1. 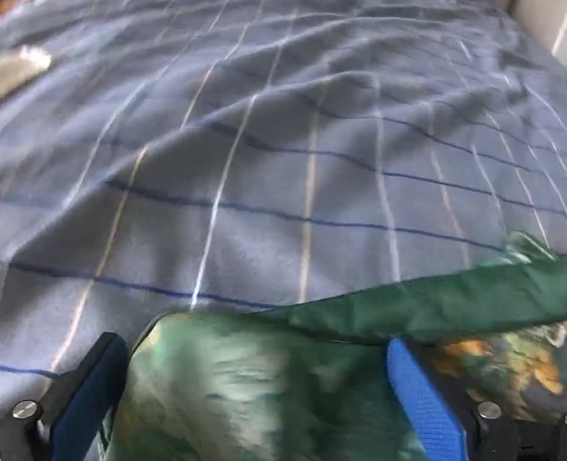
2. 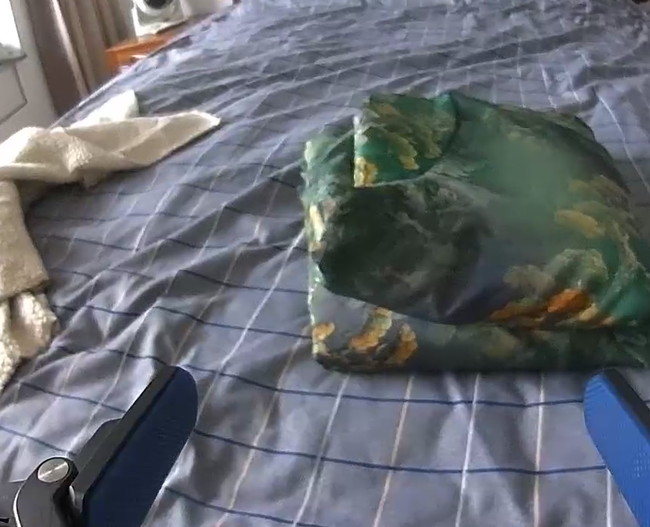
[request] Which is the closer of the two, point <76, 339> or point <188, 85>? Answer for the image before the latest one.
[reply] Point <76, 339>.
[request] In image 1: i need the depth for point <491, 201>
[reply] 21.9 centimetres.
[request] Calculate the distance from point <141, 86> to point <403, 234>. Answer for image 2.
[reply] 85.3 centimetres.
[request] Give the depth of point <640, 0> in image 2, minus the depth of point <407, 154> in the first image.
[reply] 108.4 centimetres.
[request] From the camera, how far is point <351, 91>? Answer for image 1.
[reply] 26.0 centimetres.
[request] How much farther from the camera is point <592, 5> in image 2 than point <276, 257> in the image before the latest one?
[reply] 93.3 centimetres.
